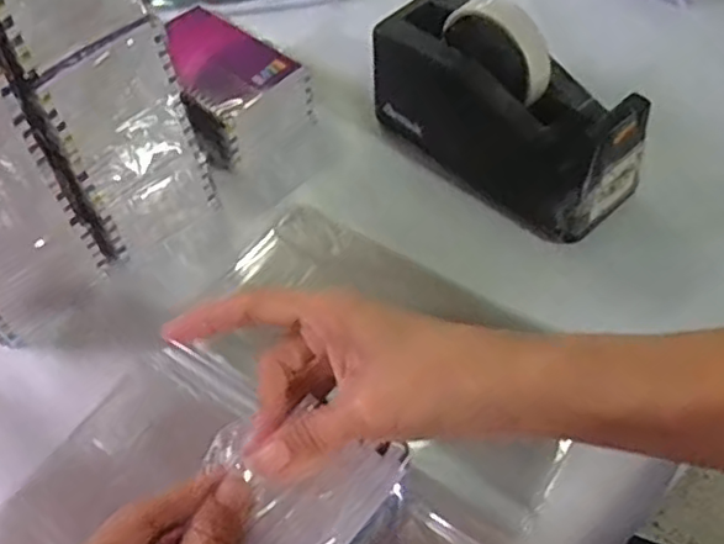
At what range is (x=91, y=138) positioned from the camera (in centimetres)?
46.1

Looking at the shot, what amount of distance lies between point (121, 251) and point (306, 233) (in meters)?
0.137

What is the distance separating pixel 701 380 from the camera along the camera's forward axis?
0.319 meters

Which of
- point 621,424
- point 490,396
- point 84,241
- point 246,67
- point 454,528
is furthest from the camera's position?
point 246,67

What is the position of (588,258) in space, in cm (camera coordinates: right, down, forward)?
(15.7, -0.8, 52.7)

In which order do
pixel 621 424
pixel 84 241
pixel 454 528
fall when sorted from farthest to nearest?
1. pixel 84 241
2. pixel 454 528
3. pixel 621 424

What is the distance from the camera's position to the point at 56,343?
499 mm

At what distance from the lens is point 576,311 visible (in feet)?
1.664

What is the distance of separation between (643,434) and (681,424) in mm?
16

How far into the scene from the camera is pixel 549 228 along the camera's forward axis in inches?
20.91

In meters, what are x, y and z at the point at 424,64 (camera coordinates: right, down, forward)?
(0.043, -0.147, 0.539)

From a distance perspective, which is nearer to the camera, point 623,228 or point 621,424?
point 621,424

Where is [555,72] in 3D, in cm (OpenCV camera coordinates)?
(13.3, -13.9, 53.2)

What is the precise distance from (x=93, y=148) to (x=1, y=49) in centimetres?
9.1

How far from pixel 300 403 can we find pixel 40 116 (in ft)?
0.779

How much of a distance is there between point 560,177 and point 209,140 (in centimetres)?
26.9

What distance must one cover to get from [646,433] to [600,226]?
232mm

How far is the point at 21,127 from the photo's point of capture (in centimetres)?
41.8

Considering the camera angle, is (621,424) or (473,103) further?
(473,103)

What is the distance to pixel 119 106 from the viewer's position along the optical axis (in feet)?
1.527

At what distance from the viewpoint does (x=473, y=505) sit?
0.424 m

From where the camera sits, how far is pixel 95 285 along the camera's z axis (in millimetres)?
527

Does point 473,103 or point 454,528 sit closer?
point 454,528
